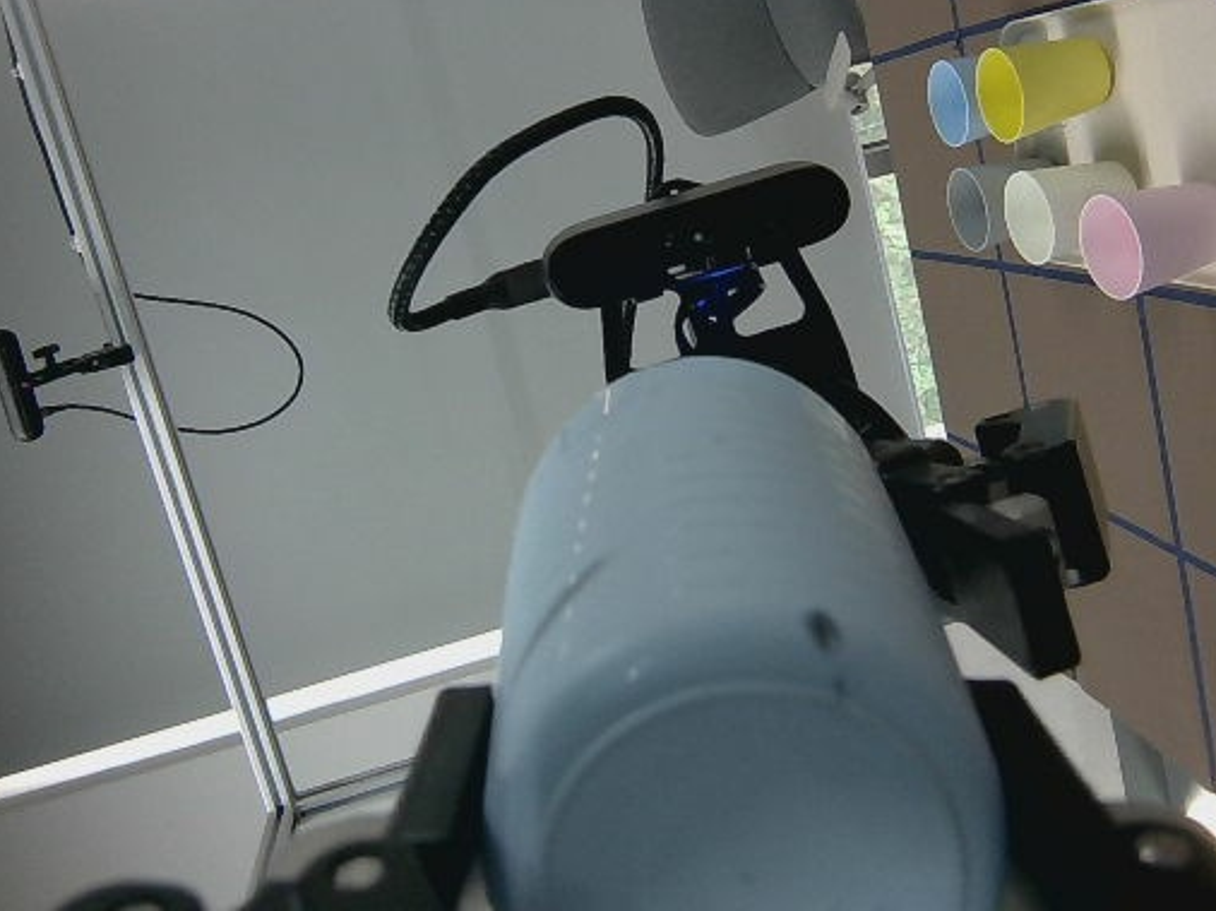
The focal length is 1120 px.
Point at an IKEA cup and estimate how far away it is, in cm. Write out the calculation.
Location: (1154, 236)
Endpoints: (1152, 188), (1165, 283)
Size in the image = √((1165 − 1152)² + (283 − 188)²) = 96 px
Actual size ≈ 6.9 cm
Depth = focal length × actual size / size in the image = 1120 × 6.9 / 96 = 80.5 cm
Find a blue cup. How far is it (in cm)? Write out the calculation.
Location: (952, 80)
Endpoints: (949, 62), (961, 145)
Size in the image = √((961 − 949)² + (145 − 62)²) = 84 px
Actual size ≈ 7.3 cm
Depth = focal length × actual size / size in the image = 1120 × 7.3 / 84 = 97.3 cm
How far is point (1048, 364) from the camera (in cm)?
111.5
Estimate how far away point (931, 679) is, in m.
0.118
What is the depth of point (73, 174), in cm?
118.6
